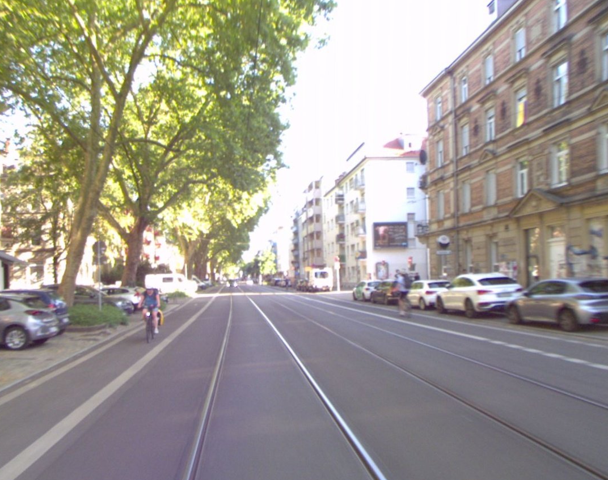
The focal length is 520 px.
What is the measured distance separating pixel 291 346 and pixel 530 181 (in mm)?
20152

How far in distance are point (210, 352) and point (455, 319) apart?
12.2m

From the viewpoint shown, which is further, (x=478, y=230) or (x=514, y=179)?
(x=478, y=230)

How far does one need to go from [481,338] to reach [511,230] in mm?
16988

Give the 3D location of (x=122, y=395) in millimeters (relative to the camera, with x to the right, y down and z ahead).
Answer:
(-2813, 2381, 7393)

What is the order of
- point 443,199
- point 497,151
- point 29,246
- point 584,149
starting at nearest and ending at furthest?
1. point 584,149
2. point 497,151
3. point 443,199
4. point 29,246

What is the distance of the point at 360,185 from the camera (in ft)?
204

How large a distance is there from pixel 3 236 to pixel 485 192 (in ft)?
109

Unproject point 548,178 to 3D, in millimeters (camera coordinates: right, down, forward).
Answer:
(11286, -2747, 26560)

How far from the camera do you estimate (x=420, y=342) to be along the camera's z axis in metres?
13.2

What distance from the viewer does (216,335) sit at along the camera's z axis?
49.4ft

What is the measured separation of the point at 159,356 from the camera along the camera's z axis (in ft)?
37.1

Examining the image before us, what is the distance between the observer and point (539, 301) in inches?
622

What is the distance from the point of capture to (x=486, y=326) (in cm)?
1791

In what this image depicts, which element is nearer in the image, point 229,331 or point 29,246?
point 229,331

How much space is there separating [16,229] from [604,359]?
45.7m

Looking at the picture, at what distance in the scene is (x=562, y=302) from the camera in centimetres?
1486

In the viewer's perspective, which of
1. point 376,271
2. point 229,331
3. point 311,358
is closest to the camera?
point 311,358

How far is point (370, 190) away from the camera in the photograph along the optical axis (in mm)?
57678

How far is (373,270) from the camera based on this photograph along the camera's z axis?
2237 inches

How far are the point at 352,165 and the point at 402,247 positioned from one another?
16521 millimetres

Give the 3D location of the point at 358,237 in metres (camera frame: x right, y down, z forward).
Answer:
(5.83, -0.05, 63.11)

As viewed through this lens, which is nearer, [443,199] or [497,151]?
[497,151]
